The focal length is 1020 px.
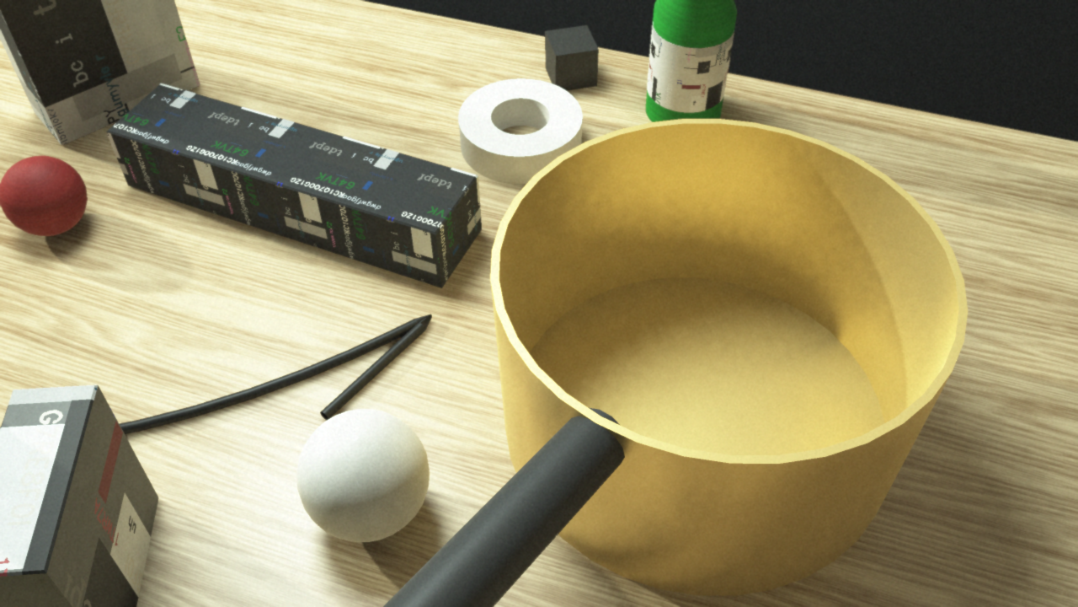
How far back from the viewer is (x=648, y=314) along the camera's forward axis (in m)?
0.477

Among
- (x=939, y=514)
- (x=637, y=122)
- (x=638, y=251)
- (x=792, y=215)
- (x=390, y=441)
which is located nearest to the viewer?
(x=390, y=441)

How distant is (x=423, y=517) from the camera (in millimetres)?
411

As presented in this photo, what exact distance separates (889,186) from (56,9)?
414 millimetres

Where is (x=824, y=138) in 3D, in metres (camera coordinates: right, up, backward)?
(0.158, 0.091, -0.567)

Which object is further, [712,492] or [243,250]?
[243,250]

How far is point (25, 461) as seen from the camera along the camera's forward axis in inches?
13.32

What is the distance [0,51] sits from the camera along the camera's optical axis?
627 mm

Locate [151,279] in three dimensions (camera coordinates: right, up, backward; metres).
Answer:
(-0.189, 0.012, -0.499)

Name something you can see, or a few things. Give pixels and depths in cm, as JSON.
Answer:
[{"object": "ball", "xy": [43, 196], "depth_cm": 49.2}]

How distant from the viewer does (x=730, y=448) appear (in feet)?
1.402

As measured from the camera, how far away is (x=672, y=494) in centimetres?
33.6

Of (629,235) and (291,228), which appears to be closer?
(629,235)

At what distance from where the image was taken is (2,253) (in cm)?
51.2

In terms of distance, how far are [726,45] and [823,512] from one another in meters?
0.278

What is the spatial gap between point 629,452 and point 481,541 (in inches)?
2.52

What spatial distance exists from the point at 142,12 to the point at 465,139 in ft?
0.618

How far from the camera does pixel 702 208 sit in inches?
18.11
